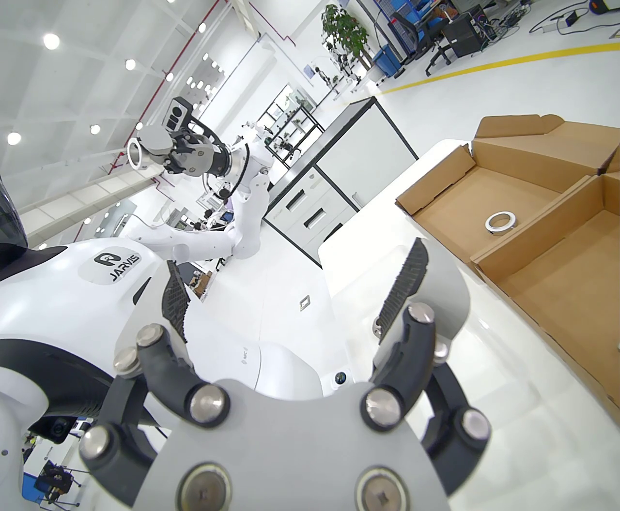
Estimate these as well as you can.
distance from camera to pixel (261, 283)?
The camera is separated from pixel (261, 283) by 326.2 centimeters.
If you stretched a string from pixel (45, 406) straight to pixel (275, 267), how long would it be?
The distance of pixel (45, 406) from pixel (275, 267) is about 295.6 centimeters.
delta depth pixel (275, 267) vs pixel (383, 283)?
Along the depth axis, pixel (275, 267) lies beyond pixel (383, 283) by 265.5 centimeters.
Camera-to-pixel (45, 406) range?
Pixel (45, 406) lies at roughly 26.5 centimeters from the camera.
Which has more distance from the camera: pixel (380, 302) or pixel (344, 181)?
Between pixel (344, 181) and pixel (380, 302), the more distant from the lens is pixel (344, 181).
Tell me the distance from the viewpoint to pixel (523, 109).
Pixel (523, 109) appears at a camera distance of 145.6 centimeters.
